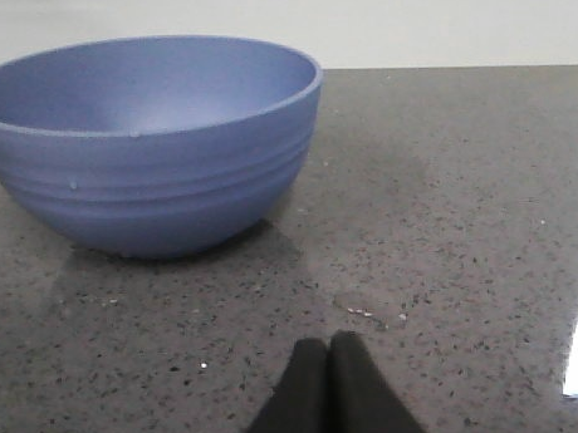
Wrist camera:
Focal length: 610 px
Quick one: lateral offset from the jaws to the ribbed bowl at (147,146)? (in inches) Roughly is fine.
left: 2 inches

By how much should the gripper move forward to bring its tips level with the ribbed bowl at (147,146)? (in inches) Roughly is fine.
about 4 inches

To aim the TCP right at the ribbed bowl at (147,146), is that up or down in the image?
up

